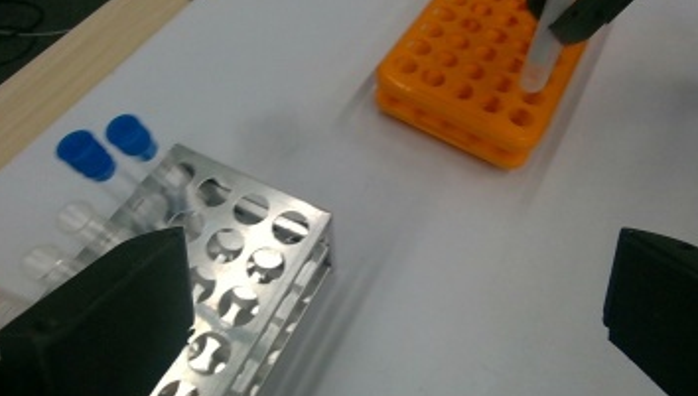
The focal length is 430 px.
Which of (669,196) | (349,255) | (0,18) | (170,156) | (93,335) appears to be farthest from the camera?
(0,18)

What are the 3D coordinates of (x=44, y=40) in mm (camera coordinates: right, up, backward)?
(-942, 488, -1356)

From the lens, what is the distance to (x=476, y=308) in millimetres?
274

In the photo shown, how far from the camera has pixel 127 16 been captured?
44.2cm

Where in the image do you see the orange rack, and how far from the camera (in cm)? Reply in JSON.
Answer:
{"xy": [478, 69], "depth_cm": 31.7}

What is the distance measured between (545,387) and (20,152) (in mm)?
405

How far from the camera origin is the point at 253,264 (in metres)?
0.210

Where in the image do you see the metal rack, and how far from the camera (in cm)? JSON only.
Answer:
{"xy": [237, 272], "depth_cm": 20.7}

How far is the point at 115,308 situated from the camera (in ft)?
0.214

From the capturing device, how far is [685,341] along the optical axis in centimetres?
7.0

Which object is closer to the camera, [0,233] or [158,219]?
[158,219]

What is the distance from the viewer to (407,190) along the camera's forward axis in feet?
1.042

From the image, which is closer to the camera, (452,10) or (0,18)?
(452,10)

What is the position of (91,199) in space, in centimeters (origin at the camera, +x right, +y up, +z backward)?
(-18.5, -0.2, -31.1)

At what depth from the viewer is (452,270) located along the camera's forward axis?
0.286 meters

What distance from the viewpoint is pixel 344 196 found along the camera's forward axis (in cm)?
31.4

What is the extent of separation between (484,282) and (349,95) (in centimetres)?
18.6

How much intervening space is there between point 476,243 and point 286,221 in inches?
5.63

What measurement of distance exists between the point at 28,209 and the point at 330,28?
0.934 feet
